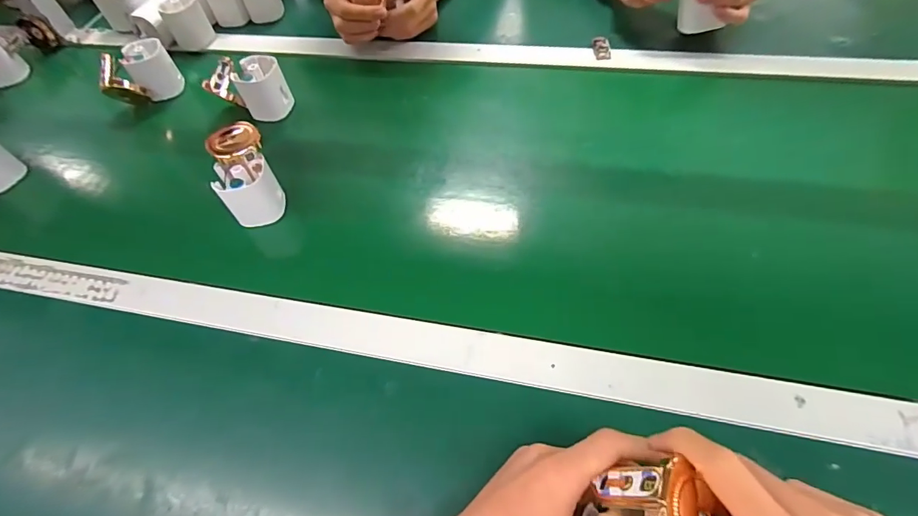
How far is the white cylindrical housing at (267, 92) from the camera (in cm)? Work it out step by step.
Endpoints: (248, 56), (277, 122)
Real span ≈ 9.5 cm
Span in the image = sqrt((277 - 248)^2 + (122 - 56)^2) = 72 px
Focal length ≈ 440 px
Distance from the camera = focal length * real span / span in the image = 440 * 9.5 / 72 = 58.1 cm
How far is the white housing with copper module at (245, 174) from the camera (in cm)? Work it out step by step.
Endpoints: (222, 127), (263, 226)
Real span ≈ 11.8 cm
Span in the image = sqrt((263 - 222)^2 + (226 - 127)^2) = 107 px
Distance from the camera = focal length * real span / span in the image = 440 * 11.8 / 107 = 48.5 cm
